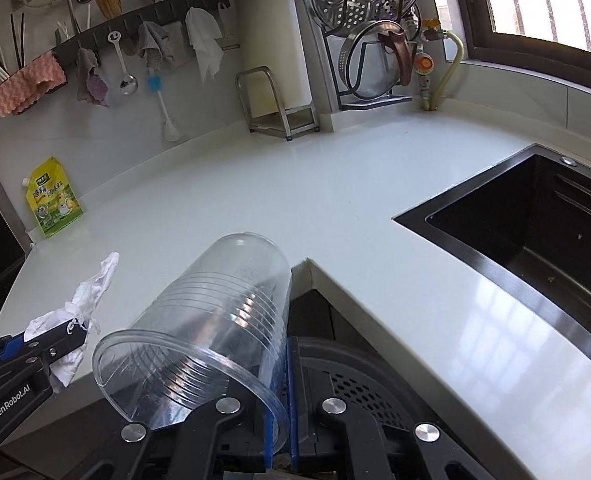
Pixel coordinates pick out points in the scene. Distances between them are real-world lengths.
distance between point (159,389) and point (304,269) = 173 mm.
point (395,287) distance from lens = 210 mm.
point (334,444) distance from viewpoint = 64 mm.
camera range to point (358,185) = 360 mm.
